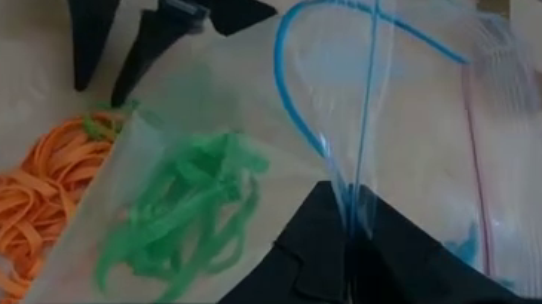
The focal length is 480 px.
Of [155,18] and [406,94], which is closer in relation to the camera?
[155,18]

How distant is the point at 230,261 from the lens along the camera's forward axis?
34.7cm

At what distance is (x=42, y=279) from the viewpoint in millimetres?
283

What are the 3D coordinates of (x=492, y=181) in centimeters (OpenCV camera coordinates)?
(22.2, 3.0, 47.6)

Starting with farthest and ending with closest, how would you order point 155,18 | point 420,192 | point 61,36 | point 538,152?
1. point 538,152
2. point 420,192
3. point 61,36
4. point 155,18

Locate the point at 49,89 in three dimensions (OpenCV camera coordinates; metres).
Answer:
(-0.149, -0.042, 0.327)

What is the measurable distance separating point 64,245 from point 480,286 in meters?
0.278

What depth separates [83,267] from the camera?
30.0 cm

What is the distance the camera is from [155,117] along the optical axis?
1.137 feet

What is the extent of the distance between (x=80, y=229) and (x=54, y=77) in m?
0.107

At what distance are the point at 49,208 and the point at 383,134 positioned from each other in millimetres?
279

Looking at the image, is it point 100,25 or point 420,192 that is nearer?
point 100,25

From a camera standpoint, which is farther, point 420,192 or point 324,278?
point 420,192

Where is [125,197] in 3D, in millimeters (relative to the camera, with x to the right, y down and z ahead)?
(-94, 29, 319)

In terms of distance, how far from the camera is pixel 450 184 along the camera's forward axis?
453 mm

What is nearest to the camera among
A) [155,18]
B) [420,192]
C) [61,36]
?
[155,18]

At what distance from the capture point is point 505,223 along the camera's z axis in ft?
1.532

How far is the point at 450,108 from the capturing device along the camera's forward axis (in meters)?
0.482

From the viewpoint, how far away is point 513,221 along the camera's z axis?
0.473m

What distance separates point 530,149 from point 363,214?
1.652ft

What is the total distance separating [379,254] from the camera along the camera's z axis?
0.231ft

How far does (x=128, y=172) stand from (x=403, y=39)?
0.309 metres
